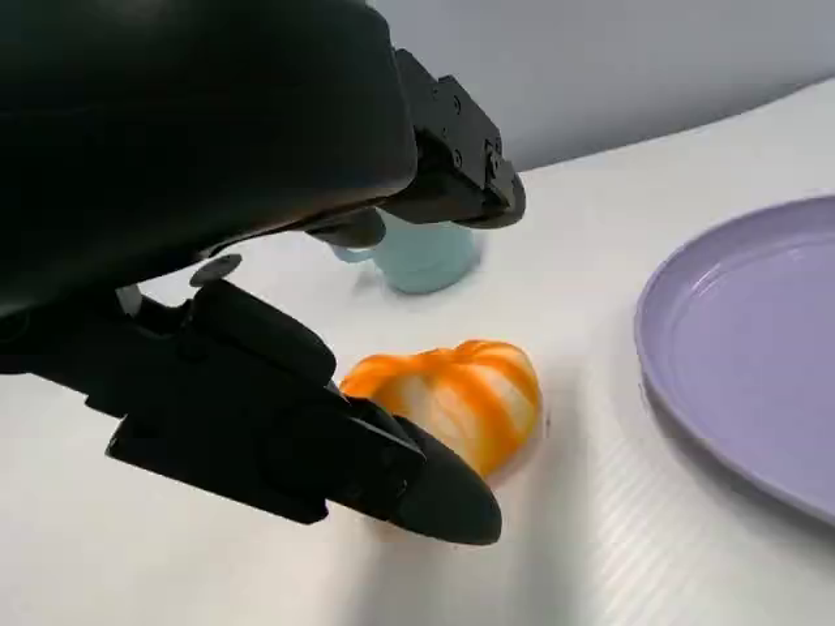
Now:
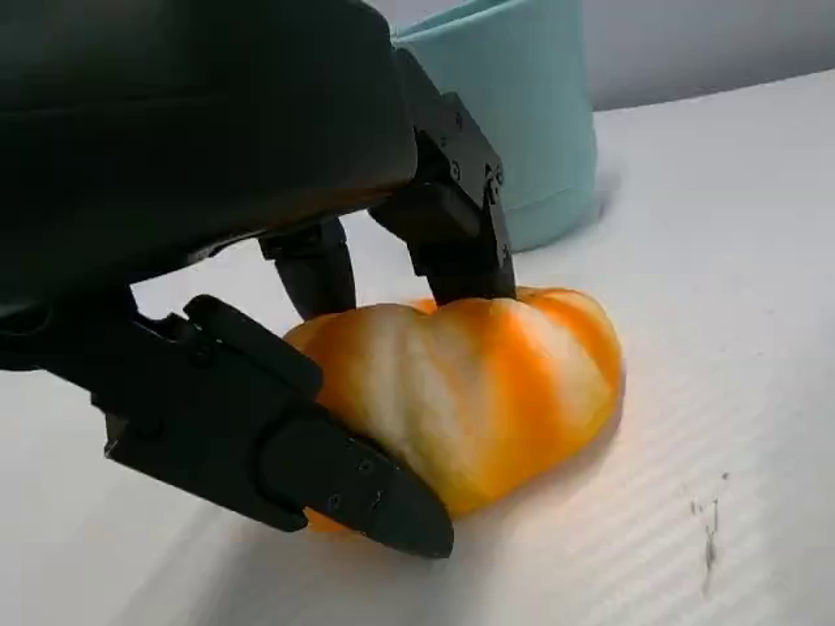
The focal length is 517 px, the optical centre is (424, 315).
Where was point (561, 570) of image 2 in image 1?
hidden
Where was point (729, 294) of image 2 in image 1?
[545, 301]
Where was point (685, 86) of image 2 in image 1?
[514, 160]
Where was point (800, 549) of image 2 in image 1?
[575, 406]
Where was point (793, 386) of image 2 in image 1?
[573, 342]
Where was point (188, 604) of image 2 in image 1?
hidden
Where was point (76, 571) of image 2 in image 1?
[203, 525]
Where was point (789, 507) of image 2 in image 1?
[572, 392]
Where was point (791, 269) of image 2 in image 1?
[573, 285]
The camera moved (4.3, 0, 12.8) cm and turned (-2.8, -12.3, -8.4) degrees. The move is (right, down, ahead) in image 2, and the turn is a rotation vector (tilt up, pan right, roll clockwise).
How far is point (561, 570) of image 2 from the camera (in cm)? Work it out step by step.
In image 1: hidden, so can't triangulate
Depth ≈ 11.3 cm
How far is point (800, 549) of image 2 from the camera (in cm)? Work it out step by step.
In image 1: (575, 406)
Lens distortion: small
Without the rotation = (575, 406) rotated by (2.8, 12.3, 8.4) degrees = (688, 418)
Parallax in y = 418 - 549 = -131 px
Pixels from centre = 418 - 315 = 103 px
Depth = (focal length · move down - pixels from centre · move ahead) / parallax = (517 · 0 - 103 · 12.8) / (-131) = (0 - 1318.4) / (-131) = -1318.4 / (-131) = 10.1 cm
